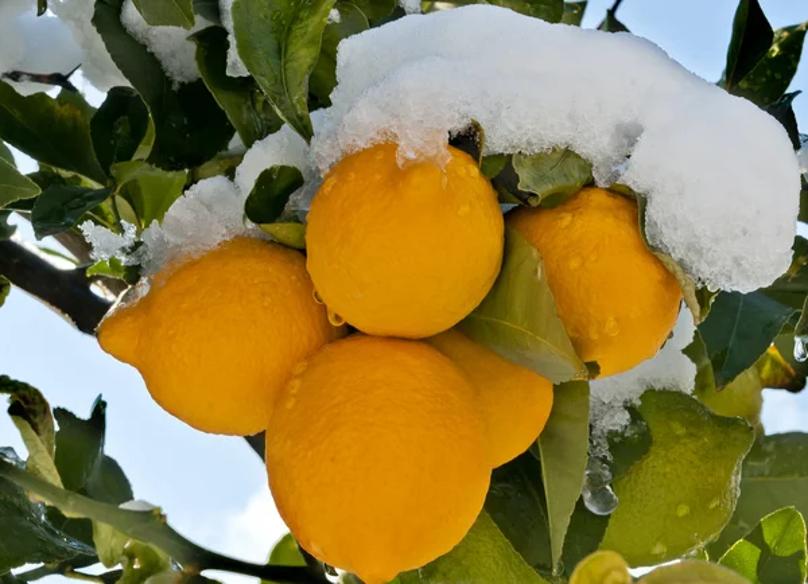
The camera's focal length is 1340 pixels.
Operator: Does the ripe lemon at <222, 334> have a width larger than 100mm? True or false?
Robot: false
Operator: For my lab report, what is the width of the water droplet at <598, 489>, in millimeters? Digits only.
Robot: 11
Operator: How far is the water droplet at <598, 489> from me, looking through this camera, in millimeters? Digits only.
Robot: 499
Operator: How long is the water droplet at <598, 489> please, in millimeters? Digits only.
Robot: 21
